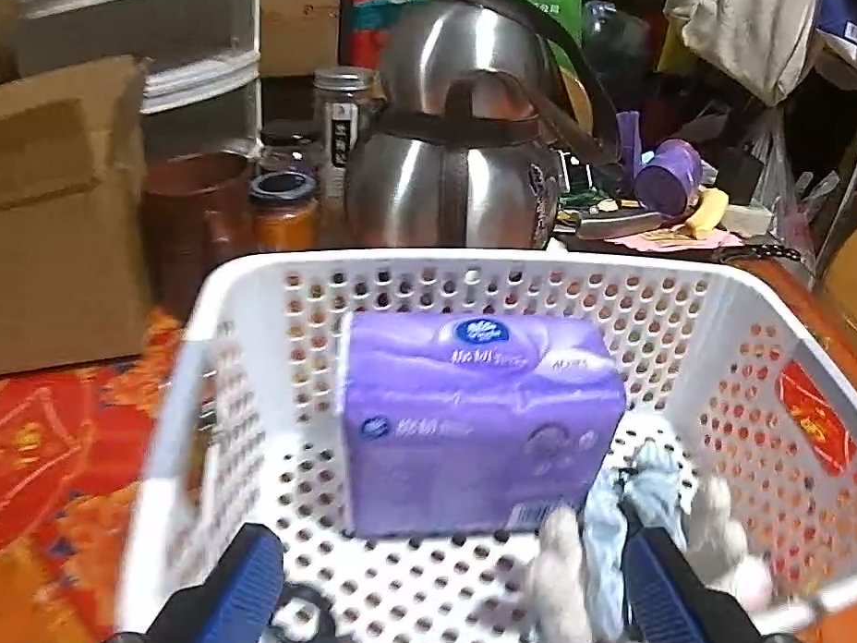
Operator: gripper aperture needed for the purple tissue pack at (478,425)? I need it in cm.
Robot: 11.6 cm
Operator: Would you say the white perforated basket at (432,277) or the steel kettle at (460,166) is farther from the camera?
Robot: the steel kettle
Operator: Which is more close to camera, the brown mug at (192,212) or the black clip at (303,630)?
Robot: the black clip
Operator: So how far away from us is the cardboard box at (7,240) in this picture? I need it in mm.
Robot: 273 mm
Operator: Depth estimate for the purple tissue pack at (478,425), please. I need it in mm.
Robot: 227 mm
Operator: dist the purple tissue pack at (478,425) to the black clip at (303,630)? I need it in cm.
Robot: 12.6 cm
